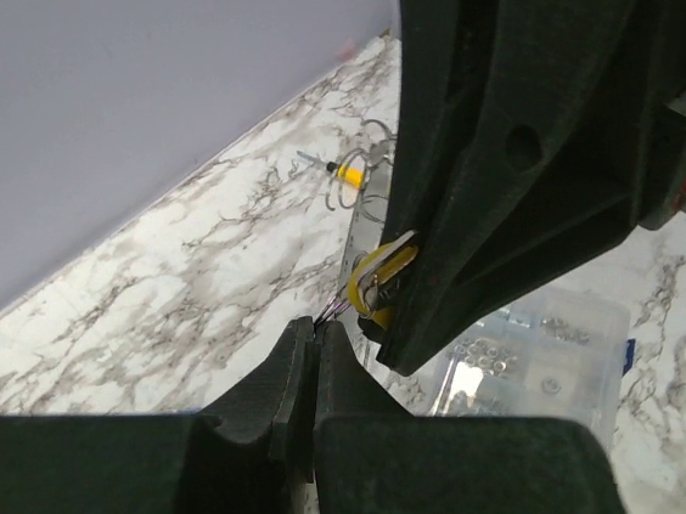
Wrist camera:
> Check whether the distance from the camera to the spot at (x=102, y=54) exceeds 100cm.
No
> Find which of the spot at (x=304, y=306) and the spot at (x=409, y=219) lies farther from the camera.
The spot at (x=304, y=306)
> Which one is less deep in the scene, the spot at (x=102, y=345) or the spot at (x=563, y=135)?
The spot at (x=563, y=135)
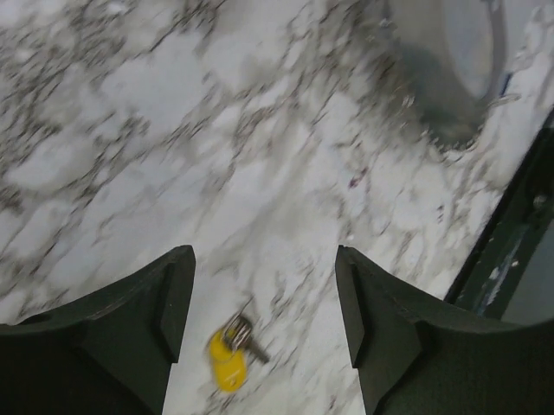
> Check whether the distance from the camera to the spot at (x=164, y=43) exceeds 30cm.
No
> Find which of the spot at (x=383, y=382) and the spot at (x=528, y=229) lies farther from the camera.
The spot at (x=528, y=229)
> Which one is less deep in the scene, the spot at (x=452, y=286) or the spot at (x=178, y=58)?
The spot at (x=178, y=58)
